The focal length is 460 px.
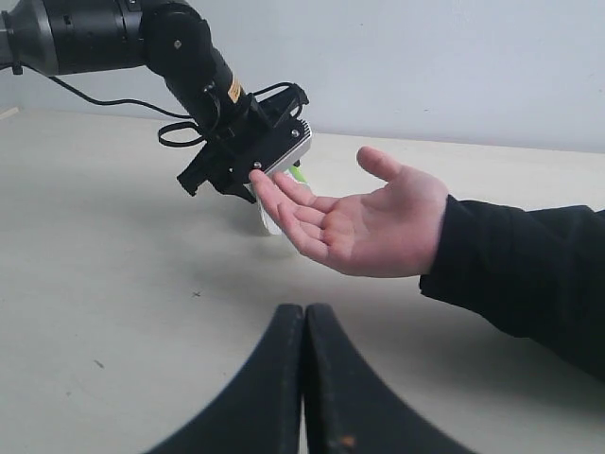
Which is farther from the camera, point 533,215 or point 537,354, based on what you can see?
point 537,354

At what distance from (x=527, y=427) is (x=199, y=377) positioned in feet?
0.843

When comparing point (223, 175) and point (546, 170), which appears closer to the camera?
point (223, 175)

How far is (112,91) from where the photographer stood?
0.889m

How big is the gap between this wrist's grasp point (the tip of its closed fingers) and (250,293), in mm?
363

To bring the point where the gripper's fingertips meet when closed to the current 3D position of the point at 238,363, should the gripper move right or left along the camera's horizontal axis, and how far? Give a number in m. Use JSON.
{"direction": "left", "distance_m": 0.054}

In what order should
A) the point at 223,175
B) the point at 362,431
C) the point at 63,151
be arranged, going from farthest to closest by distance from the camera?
the point at 63,151, the point at 223,175, the point at 362,431

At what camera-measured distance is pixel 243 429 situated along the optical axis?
6.6 cm

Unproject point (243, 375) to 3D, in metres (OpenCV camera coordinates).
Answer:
(-0.010, 0.029, 0.083)

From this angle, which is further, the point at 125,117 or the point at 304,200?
the point at 125,117

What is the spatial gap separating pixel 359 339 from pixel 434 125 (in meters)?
0.424

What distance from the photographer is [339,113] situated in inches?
30.12

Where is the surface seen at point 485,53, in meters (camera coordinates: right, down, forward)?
(0.250, -0.211, 0.639)

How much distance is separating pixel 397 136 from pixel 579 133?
253 mm

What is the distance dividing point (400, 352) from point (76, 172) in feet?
1.886

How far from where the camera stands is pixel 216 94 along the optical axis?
15.81 inches

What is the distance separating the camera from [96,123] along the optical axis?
2.906 ft

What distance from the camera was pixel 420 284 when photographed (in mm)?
339

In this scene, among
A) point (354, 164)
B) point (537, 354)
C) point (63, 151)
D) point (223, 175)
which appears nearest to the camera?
point (537, 354)

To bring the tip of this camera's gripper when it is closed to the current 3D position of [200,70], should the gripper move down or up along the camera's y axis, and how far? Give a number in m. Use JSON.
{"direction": "up", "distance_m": 0.145}

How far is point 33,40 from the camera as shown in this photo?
333mm

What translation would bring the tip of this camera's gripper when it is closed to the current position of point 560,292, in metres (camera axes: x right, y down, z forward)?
(0.161, 0.020, 0.172)

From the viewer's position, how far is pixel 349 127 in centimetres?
77.3

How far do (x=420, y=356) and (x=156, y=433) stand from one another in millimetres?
220

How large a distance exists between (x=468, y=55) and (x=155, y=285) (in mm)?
508

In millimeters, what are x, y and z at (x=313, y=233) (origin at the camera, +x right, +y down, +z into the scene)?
(9, 19, 364)

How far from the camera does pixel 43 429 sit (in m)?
0.372
